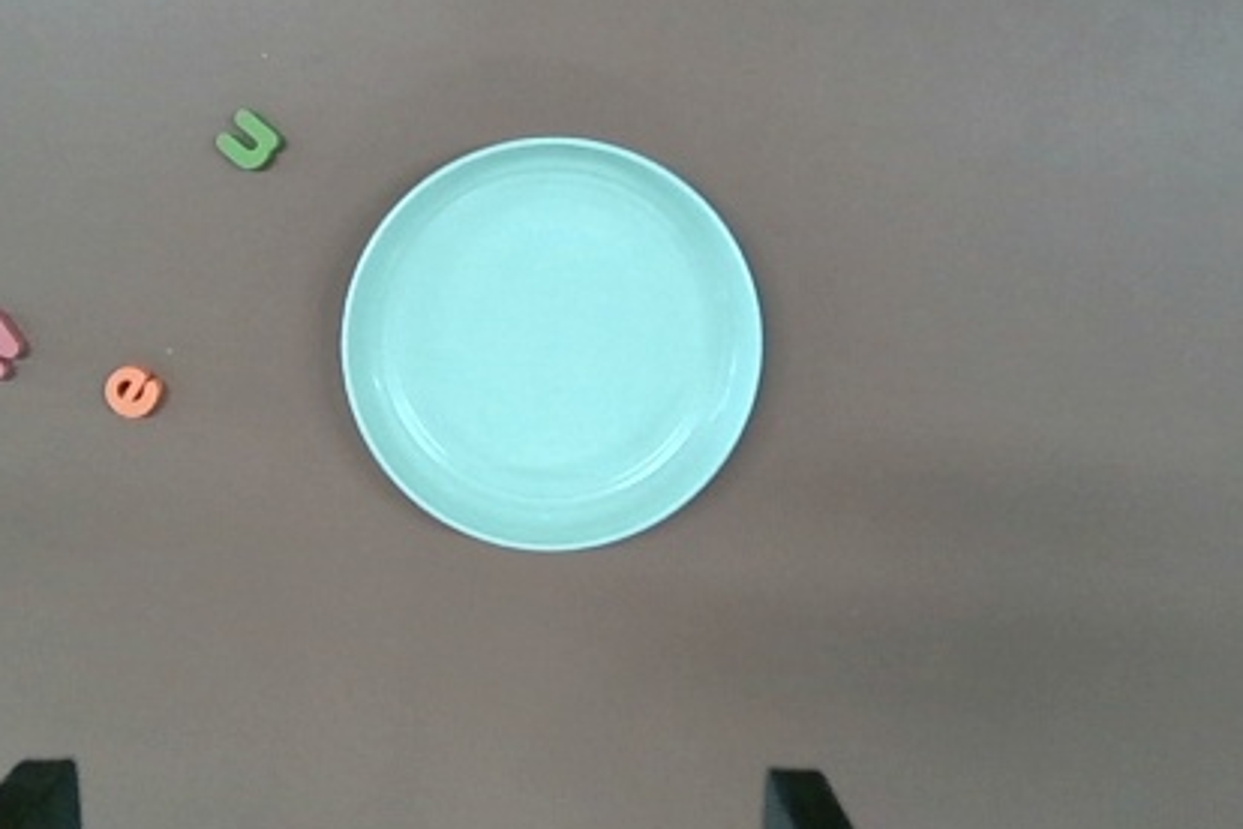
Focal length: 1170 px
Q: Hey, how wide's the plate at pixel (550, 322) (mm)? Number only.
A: 197
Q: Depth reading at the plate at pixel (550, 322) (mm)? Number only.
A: 565
